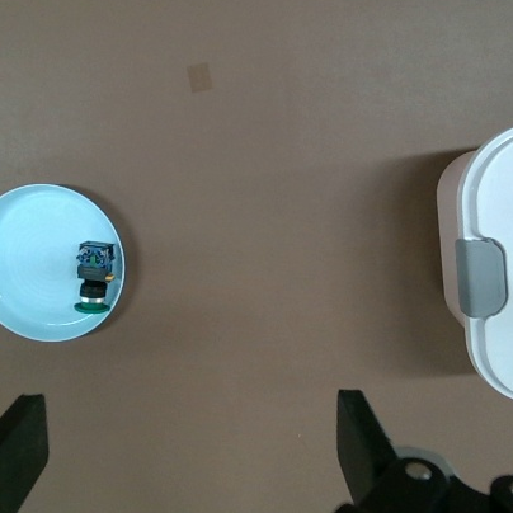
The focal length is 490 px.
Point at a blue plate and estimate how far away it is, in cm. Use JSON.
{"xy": [28, 234], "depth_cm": 57.8}
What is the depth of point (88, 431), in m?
0.605
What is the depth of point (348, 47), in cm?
52.7
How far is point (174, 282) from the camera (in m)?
0.573
